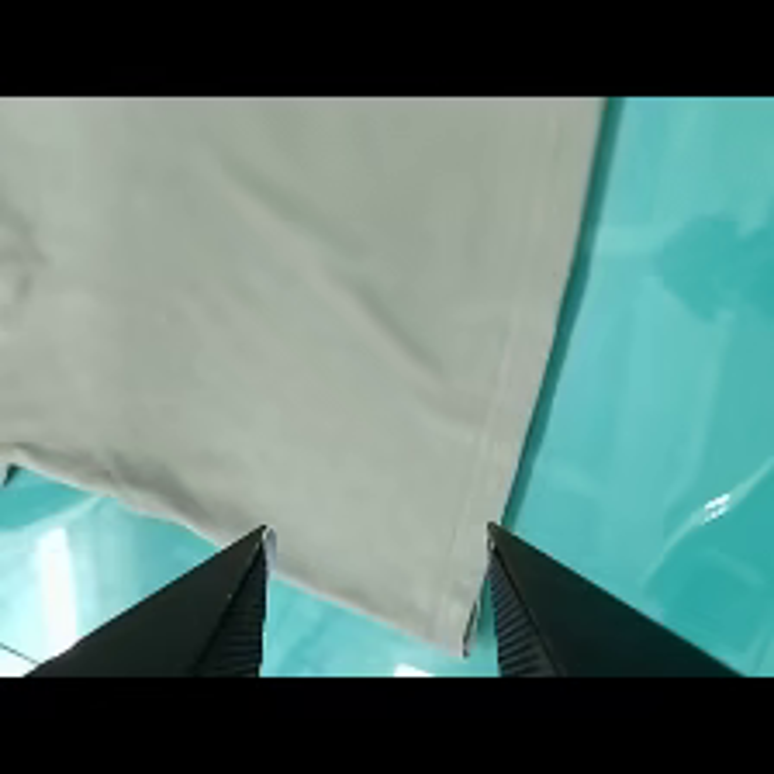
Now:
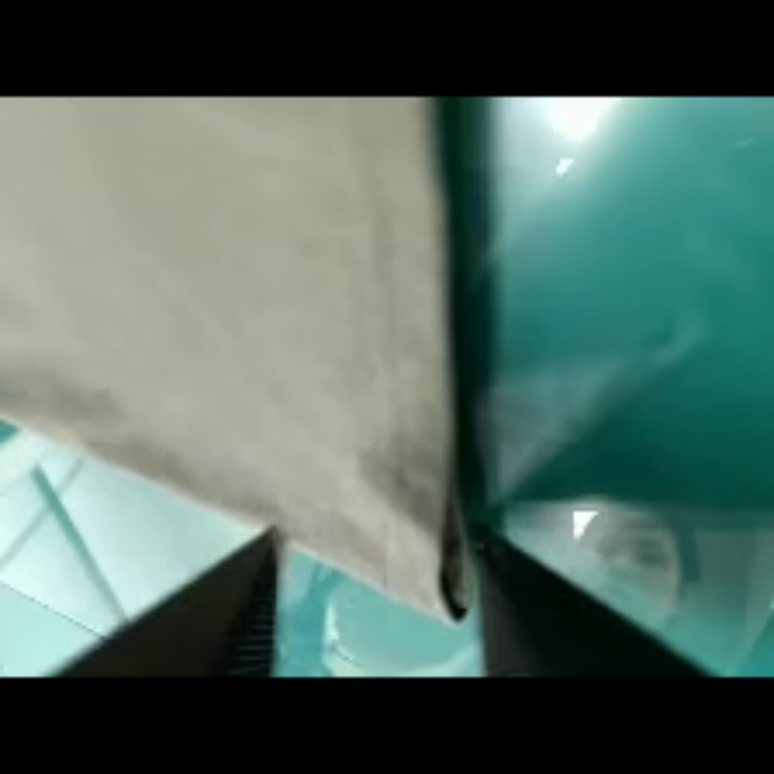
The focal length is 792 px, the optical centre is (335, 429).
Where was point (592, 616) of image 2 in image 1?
on the gripper
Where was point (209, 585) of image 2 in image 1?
on the gripper
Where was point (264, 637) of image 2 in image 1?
on the gripper
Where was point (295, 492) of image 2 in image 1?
[372, 587]
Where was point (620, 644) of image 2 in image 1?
on the gripper
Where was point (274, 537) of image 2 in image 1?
on the gripper
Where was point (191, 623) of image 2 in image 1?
on the gripper
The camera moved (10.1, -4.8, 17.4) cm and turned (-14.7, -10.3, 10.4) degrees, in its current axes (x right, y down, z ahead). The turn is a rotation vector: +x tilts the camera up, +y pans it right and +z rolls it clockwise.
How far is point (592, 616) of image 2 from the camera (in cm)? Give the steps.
Match in image 1: it moves with the camera, so can't triangulate
Depth by eye ≈ 12.2 cm
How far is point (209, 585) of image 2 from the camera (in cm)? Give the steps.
Match in image 1: it moves with the camera, so can't triangulate
Depth by eye ≈ 13.6 cm
